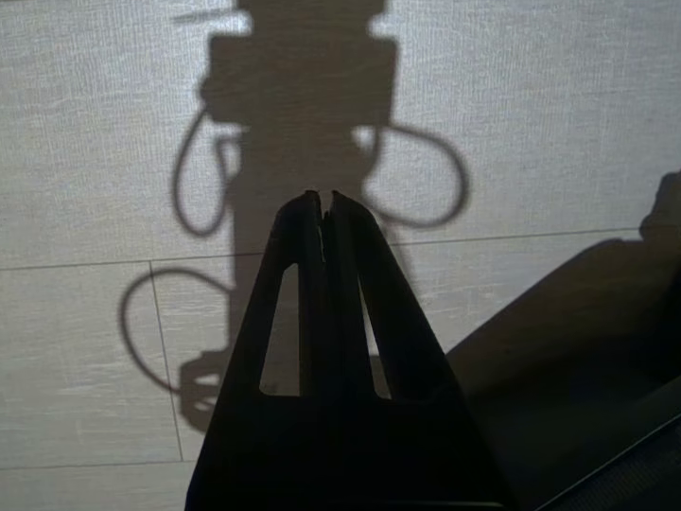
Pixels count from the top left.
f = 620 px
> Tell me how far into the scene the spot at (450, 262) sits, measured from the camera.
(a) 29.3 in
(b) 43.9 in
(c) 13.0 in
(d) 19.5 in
d
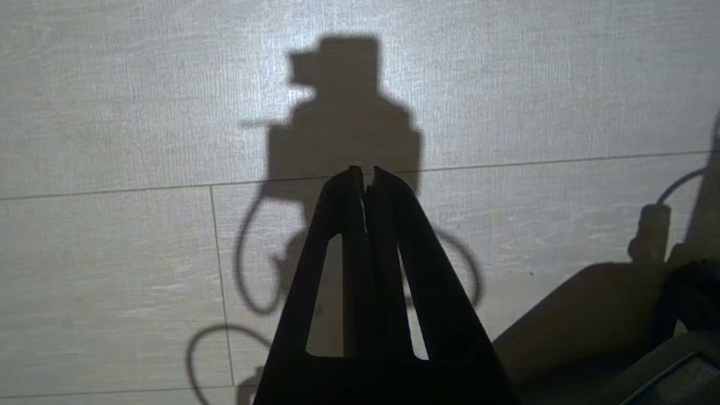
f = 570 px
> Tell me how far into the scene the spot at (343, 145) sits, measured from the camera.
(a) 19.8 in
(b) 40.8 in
a
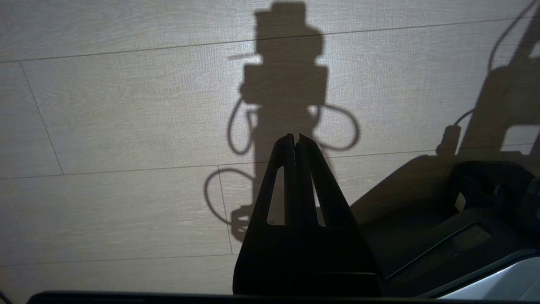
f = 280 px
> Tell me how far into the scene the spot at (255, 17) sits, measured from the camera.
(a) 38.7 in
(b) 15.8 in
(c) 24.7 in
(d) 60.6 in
b
